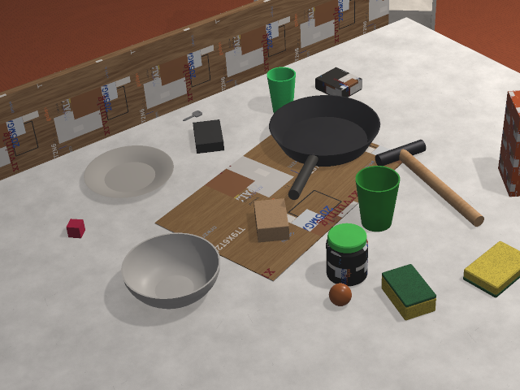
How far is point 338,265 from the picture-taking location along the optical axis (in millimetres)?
1613

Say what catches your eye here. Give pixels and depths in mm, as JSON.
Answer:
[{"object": "jar", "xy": [347, 254], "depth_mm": 1596}, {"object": "plate", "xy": [128, 171], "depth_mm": 1960}]

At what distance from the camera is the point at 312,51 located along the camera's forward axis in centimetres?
244.3

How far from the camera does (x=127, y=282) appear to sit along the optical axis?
5.322 ft

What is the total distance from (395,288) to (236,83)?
92.8cm

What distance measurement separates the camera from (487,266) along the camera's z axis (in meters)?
1.629

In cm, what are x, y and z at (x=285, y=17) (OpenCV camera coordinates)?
(6.5, -44.9, 233.2)

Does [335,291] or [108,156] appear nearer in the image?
[335,291]

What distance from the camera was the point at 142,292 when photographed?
1643mm

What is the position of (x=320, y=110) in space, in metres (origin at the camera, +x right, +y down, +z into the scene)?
(0.137, -0.190, 2.084)

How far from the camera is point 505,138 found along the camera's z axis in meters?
1.825

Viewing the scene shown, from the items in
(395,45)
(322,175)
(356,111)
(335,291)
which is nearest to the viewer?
(335,291)

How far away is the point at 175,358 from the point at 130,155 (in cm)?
60.5

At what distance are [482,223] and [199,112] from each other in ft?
2.381

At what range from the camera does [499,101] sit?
2107 millimetres

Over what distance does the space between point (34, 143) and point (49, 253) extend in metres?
0.397

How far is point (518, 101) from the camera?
175.6 centimetres

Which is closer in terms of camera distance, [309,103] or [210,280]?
[210,280]
